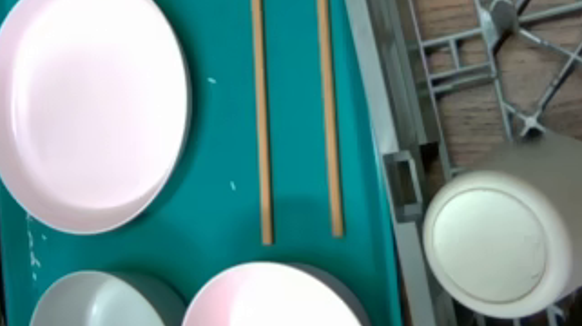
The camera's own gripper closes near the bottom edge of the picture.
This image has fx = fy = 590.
Work out how far left or right the small white cup @ [524, 225] is from the claw. I need it in millimetres. Reply in plain English.
=> 88 mm right to line up with the small white cup @ [524, 225].
how much further does the gripper need to advance to be level with the small white cup @ [524, 225]
I need it in millimetres. Tell me briefly.
=> 102 mm along the approach axis.
